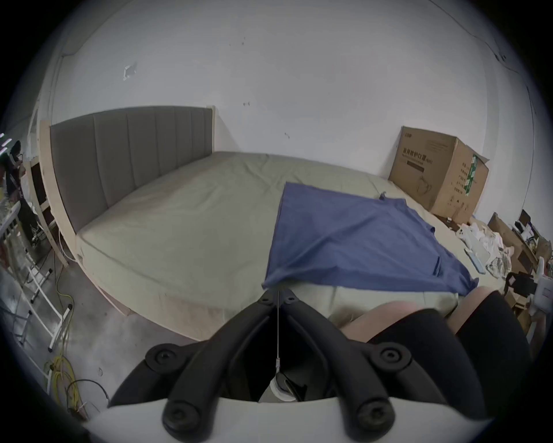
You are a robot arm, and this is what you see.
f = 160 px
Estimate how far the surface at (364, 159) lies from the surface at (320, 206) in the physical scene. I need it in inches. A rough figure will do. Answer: Looks like 38 in.
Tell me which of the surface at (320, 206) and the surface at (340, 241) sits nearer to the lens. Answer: Should be the surface at (340, 241).
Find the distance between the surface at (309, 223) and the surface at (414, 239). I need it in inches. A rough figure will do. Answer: About 14 in apart.
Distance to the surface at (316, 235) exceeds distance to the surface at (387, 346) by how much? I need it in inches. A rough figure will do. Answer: 13 in.
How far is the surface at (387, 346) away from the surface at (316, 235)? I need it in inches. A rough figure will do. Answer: Around 13 in, point to point.
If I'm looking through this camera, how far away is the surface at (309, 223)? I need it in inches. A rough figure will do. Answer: It's roughly 16 in from the lens.
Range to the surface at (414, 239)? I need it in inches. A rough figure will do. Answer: I'd estimate 16 in.
